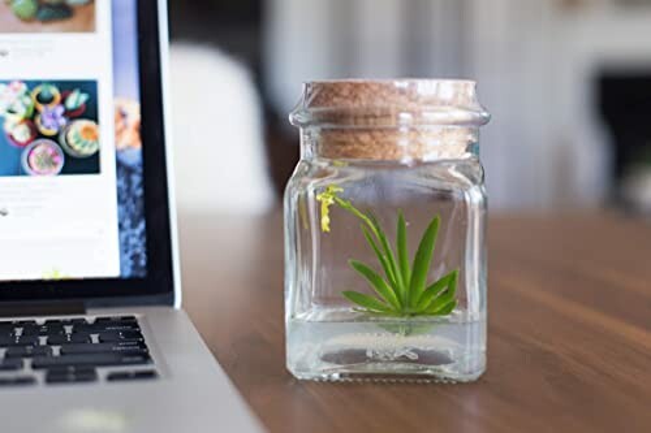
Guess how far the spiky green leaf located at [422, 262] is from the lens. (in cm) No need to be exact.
approx. 59 cm

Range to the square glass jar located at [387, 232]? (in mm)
approx. 607 mm

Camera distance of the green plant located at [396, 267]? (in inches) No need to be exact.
approx. 23 in

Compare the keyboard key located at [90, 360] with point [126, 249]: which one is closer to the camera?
the keyboard key located at [90, 360]

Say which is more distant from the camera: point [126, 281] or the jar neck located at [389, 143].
point [126, 281]

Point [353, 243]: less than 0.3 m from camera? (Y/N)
N

